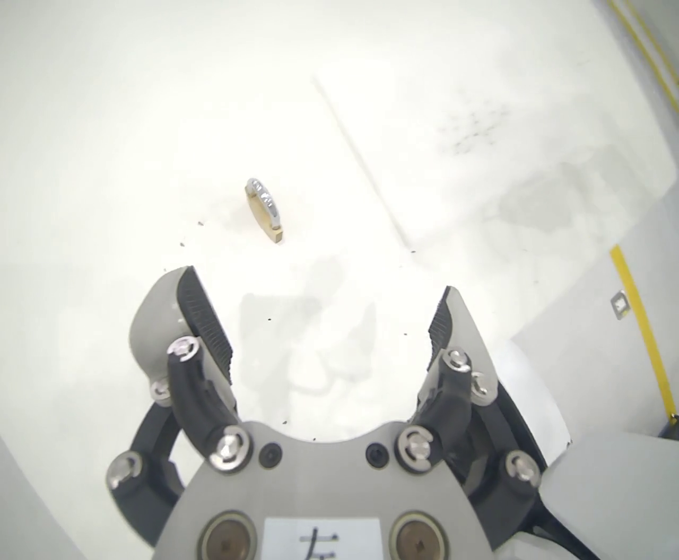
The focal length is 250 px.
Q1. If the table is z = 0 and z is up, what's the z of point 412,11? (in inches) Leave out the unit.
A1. 0.0

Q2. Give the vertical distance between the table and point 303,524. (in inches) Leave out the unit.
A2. 7.1

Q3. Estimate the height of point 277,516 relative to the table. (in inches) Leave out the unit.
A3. 7.0

